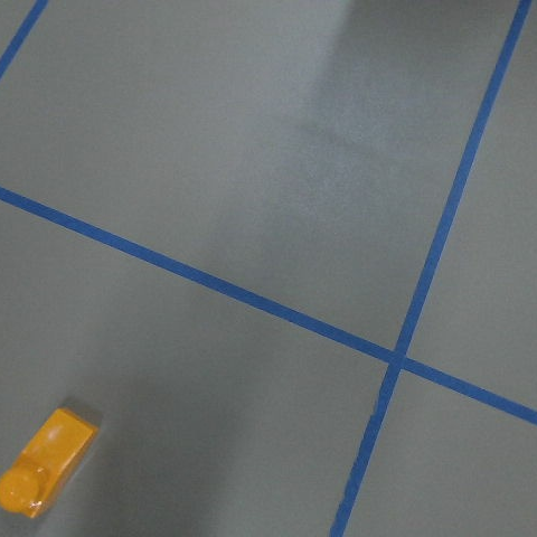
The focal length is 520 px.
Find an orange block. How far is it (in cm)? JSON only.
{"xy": [29, 487], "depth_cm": 32.4}
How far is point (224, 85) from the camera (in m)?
0.45
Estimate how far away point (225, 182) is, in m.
0.43
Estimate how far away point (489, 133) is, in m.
0.45
